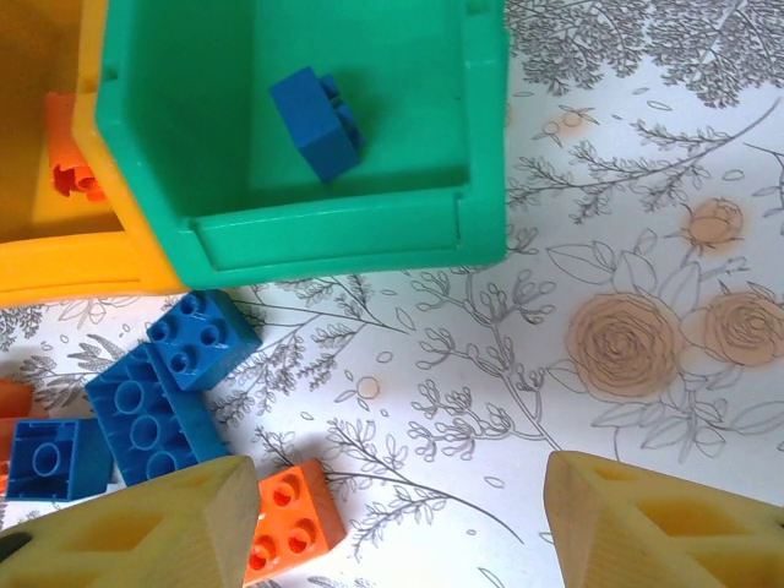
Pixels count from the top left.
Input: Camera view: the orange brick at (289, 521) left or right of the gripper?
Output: Relative to the gripper, the orange brick at (289, 521) is on the left.
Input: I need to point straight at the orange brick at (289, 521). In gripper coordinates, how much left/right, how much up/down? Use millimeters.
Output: To center the orange brick at (289, 521) on the tool axis, the gripper moves 38 mm left and 72 mm down.
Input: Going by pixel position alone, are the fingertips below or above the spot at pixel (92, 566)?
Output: The fingertips appear above the spot at pixel (92, 566) in the picture.
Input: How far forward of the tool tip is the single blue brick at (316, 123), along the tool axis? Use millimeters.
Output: Looking down the gripper's axis, the fingertips are behind the single blue brick at (316, 123) by 120 mm.
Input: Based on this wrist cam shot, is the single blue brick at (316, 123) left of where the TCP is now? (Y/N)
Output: Y
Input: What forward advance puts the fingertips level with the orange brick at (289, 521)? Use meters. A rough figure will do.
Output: The remaining forward travel before the fingers are even with the orange brick at (289, 521) is 0.05 m.
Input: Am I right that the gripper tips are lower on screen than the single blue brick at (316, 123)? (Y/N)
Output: Y.
